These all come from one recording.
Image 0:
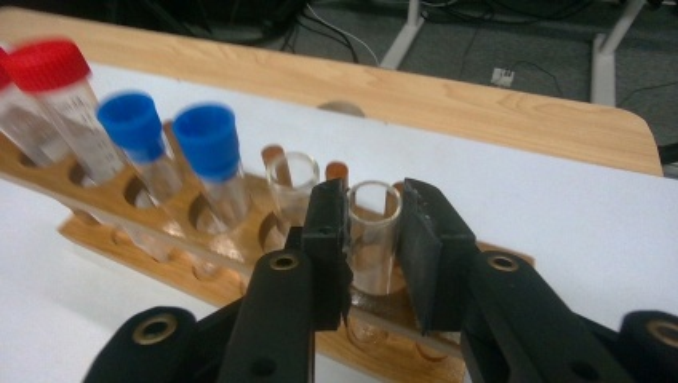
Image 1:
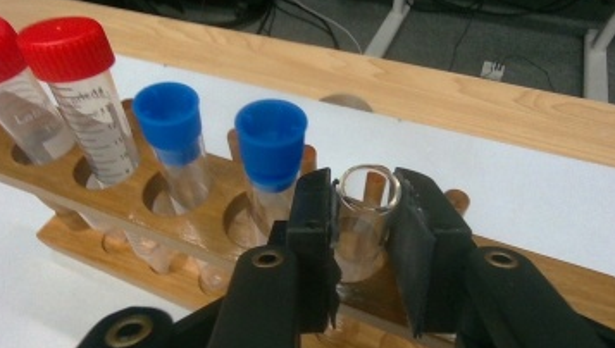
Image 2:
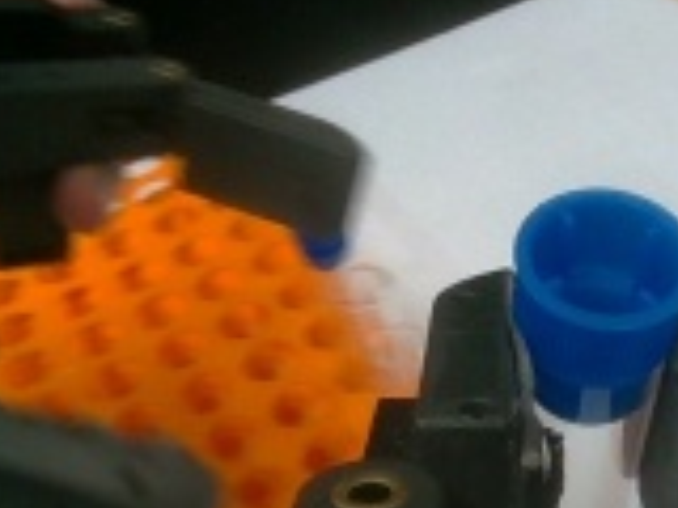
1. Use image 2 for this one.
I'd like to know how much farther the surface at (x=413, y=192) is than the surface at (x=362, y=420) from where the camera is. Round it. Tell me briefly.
Something like 16cm.
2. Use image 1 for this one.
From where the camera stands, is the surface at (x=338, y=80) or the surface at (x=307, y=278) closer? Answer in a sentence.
It looks like the surface at (x=307, y=278) is nearer.
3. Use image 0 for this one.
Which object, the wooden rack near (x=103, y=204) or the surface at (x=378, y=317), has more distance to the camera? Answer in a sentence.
The wooden rack near (x=103, y=204), it's more distant.
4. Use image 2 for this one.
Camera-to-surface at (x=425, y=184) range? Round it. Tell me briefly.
Depth: 44cm.
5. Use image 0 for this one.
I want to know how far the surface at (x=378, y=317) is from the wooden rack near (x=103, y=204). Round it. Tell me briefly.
Straight line: 11cm.
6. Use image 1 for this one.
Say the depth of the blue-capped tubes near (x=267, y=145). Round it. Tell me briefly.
Roughly 8cm from the viewpoint.
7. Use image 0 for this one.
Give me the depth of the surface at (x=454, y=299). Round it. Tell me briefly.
Depth: 8cm.
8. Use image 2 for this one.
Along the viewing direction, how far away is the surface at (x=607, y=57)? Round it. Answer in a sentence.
It's roughly 50cm from the lens.
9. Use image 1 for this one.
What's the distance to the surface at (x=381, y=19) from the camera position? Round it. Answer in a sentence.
That's 159cm.
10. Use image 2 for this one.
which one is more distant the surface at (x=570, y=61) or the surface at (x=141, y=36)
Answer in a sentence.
It's the surface at (x=570, y=61).
